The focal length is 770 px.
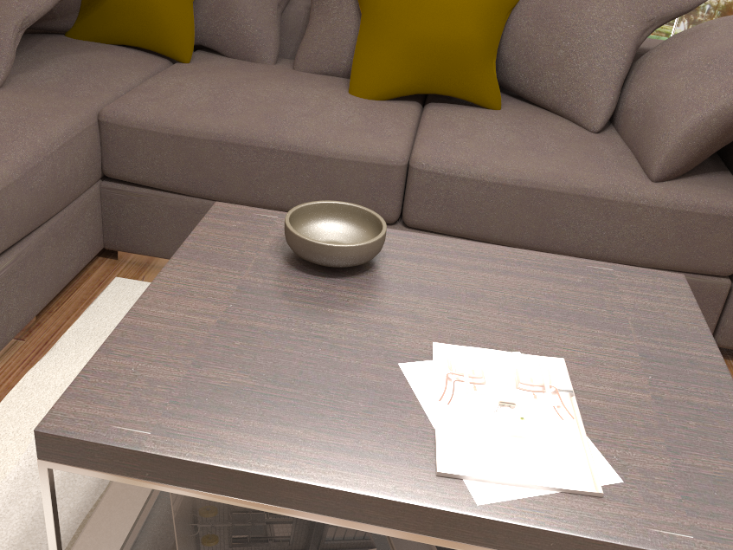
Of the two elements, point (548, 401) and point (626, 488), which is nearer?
point (626, 488)

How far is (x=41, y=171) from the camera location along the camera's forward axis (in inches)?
82.6

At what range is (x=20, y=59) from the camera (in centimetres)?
263

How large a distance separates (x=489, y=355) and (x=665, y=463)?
0.34m

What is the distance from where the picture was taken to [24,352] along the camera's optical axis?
216 cm

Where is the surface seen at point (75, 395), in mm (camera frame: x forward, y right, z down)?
(1191, -454, 188)

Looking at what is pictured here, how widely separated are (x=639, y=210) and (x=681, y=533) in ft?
4.45

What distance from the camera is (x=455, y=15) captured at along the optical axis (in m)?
2.63

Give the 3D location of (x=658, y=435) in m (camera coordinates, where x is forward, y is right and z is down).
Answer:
(1.26, 0.47, 0.26)

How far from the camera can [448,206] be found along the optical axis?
2352 millimetres

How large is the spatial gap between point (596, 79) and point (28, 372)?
198 centimetres

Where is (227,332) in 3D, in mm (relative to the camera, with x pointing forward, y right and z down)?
(1382, -252, 103)

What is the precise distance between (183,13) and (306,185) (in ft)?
3.45

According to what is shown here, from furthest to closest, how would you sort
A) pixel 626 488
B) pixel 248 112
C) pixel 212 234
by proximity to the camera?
pixel 248 112 > pixel 212 234 > pixel 626 488

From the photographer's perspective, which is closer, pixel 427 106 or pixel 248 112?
pixel 248 112

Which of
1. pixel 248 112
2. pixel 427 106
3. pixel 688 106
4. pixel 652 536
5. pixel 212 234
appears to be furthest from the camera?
pixel 427 106

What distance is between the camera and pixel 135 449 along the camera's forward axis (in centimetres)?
110

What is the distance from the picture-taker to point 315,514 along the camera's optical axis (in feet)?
3.65

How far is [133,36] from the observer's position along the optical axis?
2.93 metres

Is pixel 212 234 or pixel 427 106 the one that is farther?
pixel 427 106

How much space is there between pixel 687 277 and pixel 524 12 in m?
1.10

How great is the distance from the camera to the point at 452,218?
2.37 m

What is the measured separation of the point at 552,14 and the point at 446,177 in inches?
31.8
